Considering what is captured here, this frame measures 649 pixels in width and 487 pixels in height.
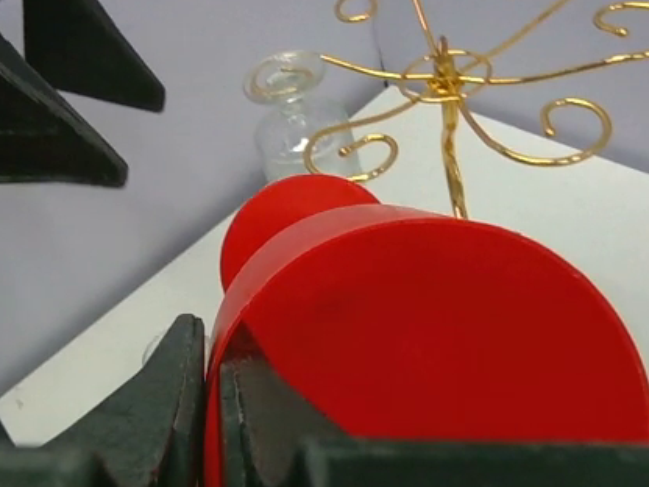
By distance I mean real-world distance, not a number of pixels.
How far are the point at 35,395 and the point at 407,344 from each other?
73.9 centimetres

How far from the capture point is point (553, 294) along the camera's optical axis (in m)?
0.13

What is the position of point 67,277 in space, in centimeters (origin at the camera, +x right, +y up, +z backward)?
(-30.9, -4.1, -78.2)

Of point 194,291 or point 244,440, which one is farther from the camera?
point 194,291

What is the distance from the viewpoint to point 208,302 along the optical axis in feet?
2.63

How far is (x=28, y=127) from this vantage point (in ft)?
0.86

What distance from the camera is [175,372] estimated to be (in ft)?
0.35

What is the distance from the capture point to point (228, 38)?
2.651 ft

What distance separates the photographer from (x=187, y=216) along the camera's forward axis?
0.88 meters

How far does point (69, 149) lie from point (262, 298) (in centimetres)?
18.4

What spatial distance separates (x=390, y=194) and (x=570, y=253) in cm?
22.1

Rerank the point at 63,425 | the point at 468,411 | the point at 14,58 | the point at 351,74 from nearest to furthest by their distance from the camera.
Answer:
the point at 468,411 < the point at 14,58 < the point at 63,425 < the point at 351,74

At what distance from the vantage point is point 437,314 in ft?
0.42

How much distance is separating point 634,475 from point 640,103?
79.7cm

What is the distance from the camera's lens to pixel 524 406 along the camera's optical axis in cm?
13.2

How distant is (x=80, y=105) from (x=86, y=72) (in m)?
0.39

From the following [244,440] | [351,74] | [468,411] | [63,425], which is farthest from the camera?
[351,74]

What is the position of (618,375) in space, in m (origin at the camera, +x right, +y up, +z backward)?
(0.051, -0.023, -0.127)

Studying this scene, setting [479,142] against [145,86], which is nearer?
[145,86]

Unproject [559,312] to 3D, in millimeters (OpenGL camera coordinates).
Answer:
(41, -12, -127)

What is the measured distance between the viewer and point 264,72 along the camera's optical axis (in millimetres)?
467

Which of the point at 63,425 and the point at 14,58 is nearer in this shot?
the point at 14,58
